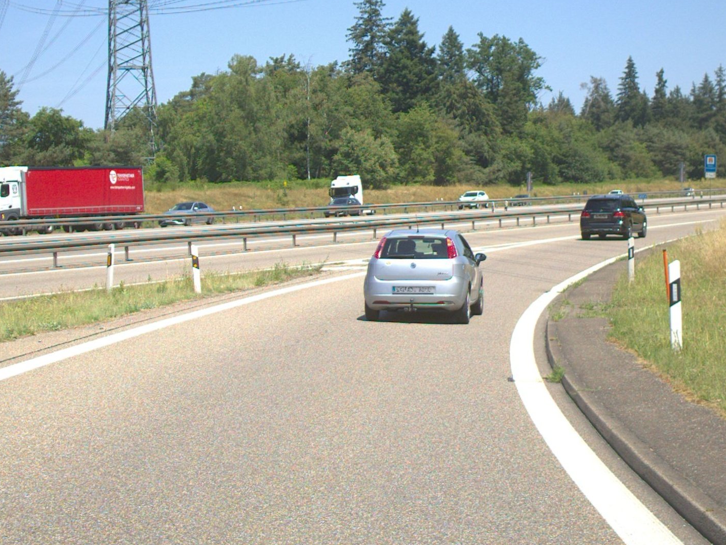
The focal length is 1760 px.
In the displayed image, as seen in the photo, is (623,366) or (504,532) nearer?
(504,532)

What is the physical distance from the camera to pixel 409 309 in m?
26.5

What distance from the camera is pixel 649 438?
518 inches

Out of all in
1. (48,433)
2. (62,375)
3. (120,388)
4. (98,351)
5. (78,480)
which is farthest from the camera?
(98,351)

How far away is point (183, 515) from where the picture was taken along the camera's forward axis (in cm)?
970

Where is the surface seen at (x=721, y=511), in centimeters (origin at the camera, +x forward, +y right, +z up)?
(970, 197, -130)

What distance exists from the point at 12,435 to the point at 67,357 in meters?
7.09

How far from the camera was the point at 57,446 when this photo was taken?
41.1 feet

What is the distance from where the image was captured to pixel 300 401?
53.5 feet

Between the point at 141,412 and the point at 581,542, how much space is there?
20.9ft

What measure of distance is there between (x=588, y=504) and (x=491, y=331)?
53.4ft

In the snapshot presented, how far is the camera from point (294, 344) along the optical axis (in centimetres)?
2346

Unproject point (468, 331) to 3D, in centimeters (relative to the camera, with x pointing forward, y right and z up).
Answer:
(2661, 159, -89)

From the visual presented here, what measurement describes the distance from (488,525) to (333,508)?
38.5 inches

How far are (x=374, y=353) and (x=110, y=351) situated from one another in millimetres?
3366

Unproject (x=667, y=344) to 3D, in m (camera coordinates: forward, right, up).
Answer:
(20.90, 3.61, -0.84)

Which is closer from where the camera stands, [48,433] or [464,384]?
[48,433]

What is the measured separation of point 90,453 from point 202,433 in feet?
5.37

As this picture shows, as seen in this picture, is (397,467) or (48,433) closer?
(397,467)

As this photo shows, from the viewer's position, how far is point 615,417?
1461 cm

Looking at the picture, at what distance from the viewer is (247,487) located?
35.5 ft

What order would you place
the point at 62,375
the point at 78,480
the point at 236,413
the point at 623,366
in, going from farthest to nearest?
the point at 623,366, the point at 62,375, the point at 236,413, the point at 78,480

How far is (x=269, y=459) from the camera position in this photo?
40.0 feet
